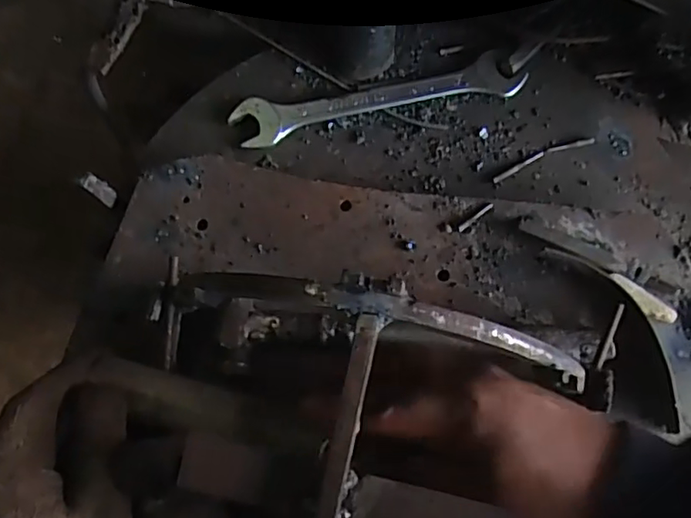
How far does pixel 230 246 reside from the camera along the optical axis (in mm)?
390

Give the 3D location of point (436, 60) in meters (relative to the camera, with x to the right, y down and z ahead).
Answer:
(0.068, -0.148, 0.440)

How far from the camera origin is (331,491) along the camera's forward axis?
0.246m

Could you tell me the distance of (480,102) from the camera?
1.414 feet

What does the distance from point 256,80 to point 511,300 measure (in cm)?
24.4

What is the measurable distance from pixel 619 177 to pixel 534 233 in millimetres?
96

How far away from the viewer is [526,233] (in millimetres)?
379

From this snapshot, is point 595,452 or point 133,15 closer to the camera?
point 595,452

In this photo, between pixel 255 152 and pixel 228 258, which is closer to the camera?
pixel 228 258

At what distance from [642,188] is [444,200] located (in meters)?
0.145

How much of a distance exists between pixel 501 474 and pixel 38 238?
4.267 feet

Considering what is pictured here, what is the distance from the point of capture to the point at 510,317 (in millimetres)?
372

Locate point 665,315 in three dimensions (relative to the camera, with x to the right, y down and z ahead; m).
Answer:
(0.199, 0.035, 0.362)

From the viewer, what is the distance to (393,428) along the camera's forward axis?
26.9cm

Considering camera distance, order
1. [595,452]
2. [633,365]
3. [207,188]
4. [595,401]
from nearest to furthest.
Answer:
[595,452] < [595,401] < [633,365] < [207,188]

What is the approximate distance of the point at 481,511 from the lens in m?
0.254

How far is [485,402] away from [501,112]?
0.805 ft

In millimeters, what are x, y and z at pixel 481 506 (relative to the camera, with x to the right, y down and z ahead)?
(59, 107, 254)

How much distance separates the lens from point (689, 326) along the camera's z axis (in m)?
0.364

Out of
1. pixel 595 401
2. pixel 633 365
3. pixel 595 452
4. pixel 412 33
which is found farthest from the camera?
pixel 412 33

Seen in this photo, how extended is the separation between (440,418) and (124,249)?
23.9cm

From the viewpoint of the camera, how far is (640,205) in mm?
410
